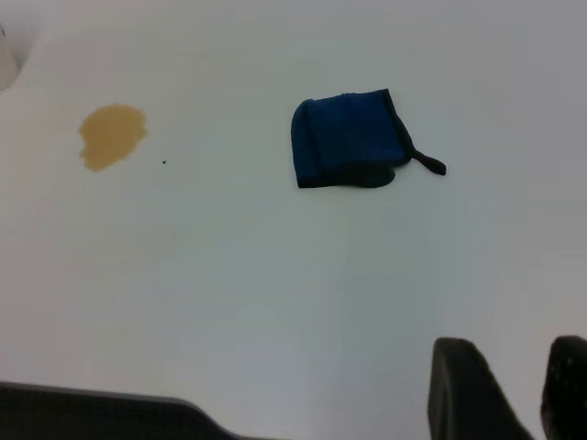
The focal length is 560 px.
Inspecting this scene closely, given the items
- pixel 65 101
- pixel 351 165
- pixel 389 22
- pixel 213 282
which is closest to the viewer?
pixel 213 282

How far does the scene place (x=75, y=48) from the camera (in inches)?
27.29

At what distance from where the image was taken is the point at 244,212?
0.56 metres

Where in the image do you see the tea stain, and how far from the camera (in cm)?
(111, 135), 61.8 cm

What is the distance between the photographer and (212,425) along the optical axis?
45.3 cm

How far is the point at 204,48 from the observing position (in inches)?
27.32

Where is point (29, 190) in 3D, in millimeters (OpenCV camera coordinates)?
(-266, -36, 578)

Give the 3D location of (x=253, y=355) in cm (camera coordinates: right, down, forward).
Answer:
(-3.0, 11.3, 48.4)

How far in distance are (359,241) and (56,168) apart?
12.86 inches

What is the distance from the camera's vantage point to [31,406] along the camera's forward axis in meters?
0.46

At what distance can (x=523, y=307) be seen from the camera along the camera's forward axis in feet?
1.66

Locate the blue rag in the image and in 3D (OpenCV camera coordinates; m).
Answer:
[347, 140], at (0.063, -0.090, 0.596)

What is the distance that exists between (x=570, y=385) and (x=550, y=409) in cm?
1.3

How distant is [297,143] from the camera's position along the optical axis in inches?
23.83

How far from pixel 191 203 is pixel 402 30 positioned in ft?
1.18

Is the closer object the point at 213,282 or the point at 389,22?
the point at 213,282

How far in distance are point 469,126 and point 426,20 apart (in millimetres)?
183

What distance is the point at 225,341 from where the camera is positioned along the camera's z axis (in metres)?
0.49

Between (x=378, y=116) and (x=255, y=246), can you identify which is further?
(x=378, y=116)
